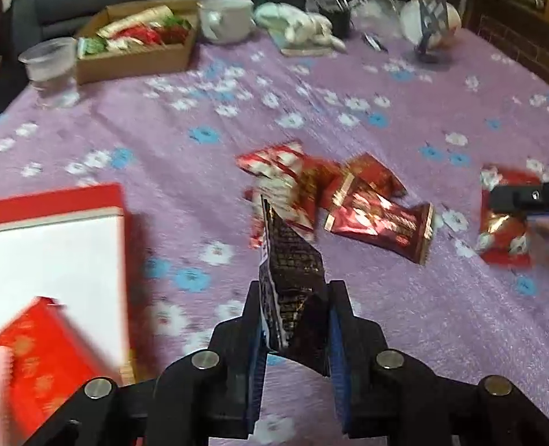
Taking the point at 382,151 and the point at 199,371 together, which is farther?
the point at 382,151

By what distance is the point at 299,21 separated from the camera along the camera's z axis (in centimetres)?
47.4

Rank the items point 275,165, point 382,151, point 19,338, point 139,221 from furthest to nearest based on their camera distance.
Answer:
point 382,151 > point 139,221 > point 275,165 > point 19,338

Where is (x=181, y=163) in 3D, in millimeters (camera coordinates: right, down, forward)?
(-80, -50, 294)

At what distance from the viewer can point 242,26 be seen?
489mm

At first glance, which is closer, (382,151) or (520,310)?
(520,310)

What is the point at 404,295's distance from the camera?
0.213m

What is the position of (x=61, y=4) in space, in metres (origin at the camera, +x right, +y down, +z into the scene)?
(-0.920, -0.888, 1.093)

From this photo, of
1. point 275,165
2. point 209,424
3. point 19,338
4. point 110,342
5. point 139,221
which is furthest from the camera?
point 139,221

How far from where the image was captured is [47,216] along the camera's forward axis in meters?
0.229

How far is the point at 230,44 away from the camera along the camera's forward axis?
19.66 inches

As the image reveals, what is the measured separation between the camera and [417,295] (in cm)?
21.2

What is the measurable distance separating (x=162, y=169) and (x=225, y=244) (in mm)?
98

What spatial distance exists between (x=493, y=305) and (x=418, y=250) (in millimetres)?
66

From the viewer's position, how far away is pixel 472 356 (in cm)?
17.9

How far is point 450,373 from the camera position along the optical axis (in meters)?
0.173

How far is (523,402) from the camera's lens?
0.056 m

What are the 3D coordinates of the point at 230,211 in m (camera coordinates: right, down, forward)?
(-0.032, -0.008, 0.259)

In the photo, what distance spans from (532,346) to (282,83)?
0.365 meters

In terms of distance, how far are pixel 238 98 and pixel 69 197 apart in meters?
0.216

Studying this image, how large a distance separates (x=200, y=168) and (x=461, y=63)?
0.493m

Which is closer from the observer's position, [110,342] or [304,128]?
[110,342]

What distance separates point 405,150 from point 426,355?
20.3cm
